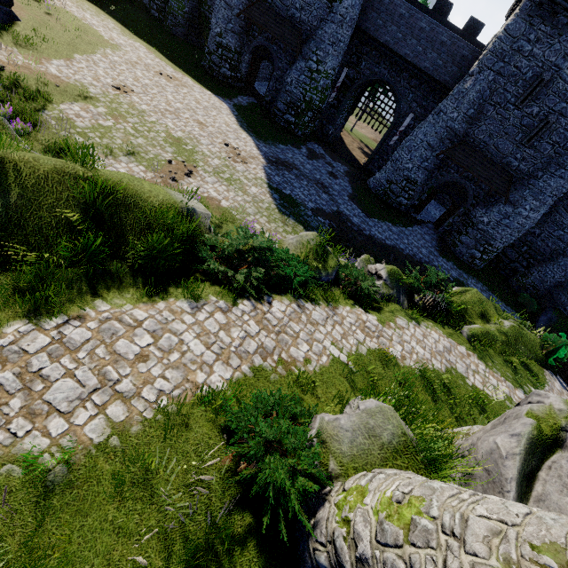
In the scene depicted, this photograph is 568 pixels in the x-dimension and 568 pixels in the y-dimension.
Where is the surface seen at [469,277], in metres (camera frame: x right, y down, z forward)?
(14.53, -0.52, 22.30)

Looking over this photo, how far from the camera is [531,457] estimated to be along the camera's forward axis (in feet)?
15.0

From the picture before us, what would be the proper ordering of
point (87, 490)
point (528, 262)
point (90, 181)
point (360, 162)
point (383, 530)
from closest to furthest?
point (383, 530)
point (87, 490)
point (90, 181)
point (528, 262)
point (360, 162)

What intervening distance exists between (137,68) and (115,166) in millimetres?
12245

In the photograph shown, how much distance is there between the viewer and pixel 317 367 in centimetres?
744

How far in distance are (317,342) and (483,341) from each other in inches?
345

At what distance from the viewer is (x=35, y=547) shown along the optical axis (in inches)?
134

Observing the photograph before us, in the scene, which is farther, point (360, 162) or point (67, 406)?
point (360, 162)

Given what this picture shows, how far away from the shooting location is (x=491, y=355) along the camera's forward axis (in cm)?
1202

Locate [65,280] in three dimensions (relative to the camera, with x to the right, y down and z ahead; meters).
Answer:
(-4.33, -0.06, 5.62)

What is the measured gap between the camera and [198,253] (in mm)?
7840

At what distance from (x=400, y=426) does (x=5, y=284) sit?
24.8ft

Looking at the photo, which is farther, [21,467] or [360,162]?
[360,162]

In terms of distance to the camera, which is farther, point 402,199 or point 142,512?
point 402,199

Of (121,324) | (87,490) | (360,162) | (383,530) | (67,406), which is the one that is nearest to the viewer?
(383,530)

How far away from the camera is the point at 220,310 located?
6.92 meters

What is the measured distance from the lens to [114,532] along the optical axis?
376cm

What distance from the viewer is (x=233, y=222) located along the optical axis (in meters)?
13.5

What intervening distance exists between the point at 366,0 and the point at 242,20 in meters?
10.1

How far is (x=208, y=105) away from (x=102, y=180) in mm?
18523

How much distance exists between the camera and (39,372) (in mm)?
4477

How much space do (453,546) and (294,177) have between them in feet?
64.0

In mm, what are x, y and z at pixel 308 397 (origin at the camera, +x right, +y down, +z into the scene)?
(572, 2652, 6656)
